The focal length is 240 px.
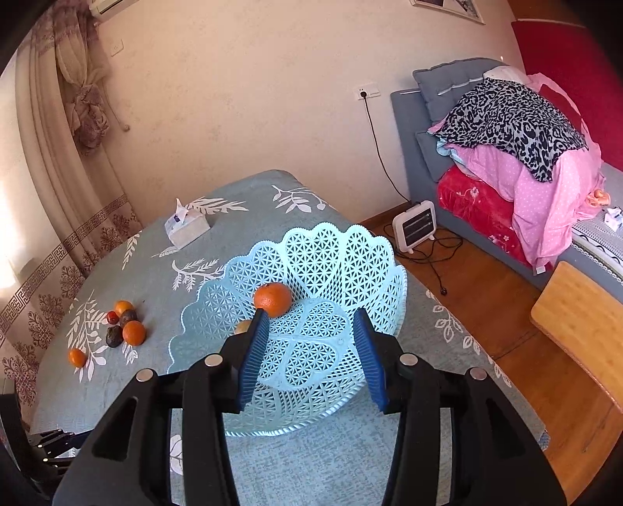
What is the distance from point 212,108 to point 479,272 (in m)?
1.678

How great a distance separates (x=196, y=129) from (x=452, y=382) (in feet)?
4.621

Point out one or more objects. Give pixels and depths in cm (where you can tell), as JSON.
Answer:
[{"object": "wooden stool", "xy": [584, 311]}, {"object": "small heater", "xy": [414, 225], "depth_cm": 130.8}, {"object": "light blue lattice basket", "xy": [346, 249], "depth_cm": 24.0}, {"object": "curtain", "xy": [58, 164]}, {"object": "pale fruit", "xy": [243, 326]}]

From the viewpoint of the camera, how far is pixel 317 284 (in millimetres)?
258

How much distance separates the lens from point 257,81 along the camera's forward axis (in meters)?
1.043

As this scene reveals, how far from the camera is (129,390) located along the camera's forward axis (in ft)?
0.176

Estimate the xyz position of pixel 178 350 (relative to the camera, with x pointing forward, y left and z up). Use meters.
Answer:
(0.187, 0.121, -0.088)

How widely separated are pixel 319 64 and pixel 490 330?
1.647 m

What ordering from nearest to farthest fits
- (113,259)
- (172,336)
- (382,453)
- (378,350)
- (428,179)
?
(378,350) < (382,453) < (172,336) < (113,259) < (428,179)

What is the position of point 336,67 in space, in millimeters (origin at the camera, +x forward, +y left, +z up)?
(1113, -167, 1137)

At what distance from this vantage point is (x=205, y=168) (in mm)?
1193

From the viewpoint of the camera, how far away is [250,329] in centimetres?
10.1

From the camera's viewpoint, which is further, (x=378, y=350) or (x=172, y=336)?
(x=172, y=336)

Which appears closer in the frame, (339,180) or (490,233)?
(490,233)

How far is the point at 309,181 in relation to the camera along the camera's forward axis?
1.426m

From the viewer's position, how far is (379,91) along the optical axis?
125.6cm

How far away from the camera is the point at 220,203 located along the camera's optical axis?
624 mm

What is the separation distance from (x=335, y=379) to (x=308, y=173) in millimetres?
1371
